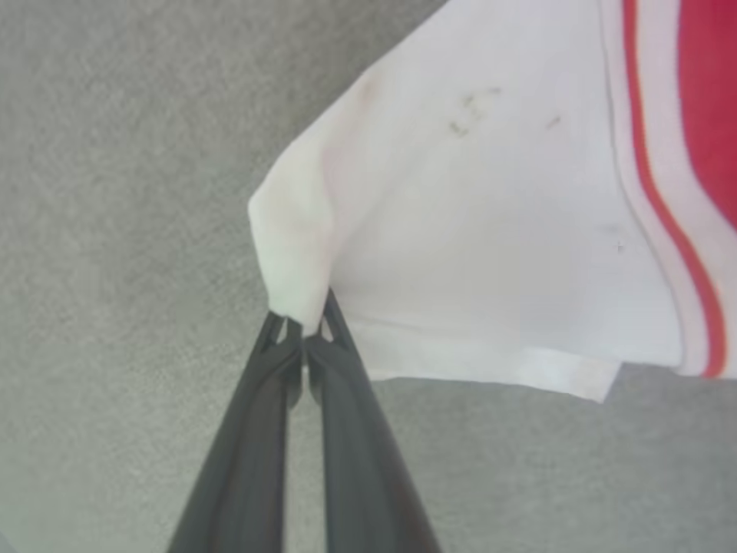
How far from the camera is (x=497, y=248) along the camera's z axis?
117 mm

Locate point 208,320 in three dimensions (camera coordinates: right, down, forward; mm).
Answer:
(-64, 18, 144)

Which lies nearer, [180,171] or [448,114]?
[448,114]

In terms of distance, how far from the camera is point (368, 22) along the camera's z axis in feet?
0.362

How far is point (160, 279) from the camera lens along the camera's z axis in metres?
0.141

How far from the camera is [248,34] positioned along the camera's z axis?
0.114 metres

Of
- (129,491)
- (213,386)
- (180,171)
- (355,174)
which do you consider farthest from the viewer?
(129,491)

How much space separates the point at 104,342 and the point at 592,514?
21.6 cm

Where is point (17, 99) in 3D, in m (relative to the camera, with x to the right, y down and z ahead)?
(-0.140, -0.071, 0.127)

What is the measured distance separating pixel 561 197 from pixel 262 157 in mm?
93

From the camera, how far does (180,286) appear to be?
141 millimetres

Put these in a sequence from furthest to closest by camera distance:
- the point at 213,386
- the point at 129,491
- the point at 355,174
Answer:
the point at 129,491 > the point at 213,386 > the point at 355,174

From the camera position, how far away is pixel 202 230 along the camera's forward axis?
0.437ft

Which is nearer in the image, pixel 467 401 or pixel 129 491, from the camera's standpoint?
pixel 467 401

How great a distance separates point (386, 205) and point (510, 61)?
50 millimetres

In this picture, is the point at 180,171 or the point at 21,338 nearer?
the point at 180,171

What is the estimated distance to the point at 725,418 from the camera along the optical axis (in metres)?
0.140

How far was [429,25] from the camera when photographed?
101 millimetres

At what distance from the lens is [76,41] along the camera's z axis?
119 mm

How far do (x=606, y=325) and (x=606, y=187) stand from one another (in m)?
0.041

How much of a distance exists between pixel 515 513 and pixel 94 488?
0.208m

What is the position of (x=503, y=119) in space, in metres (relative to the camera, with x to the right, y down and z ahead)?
(0.037, -0.043, 0.107)

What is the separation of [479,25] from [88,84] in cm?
13.4
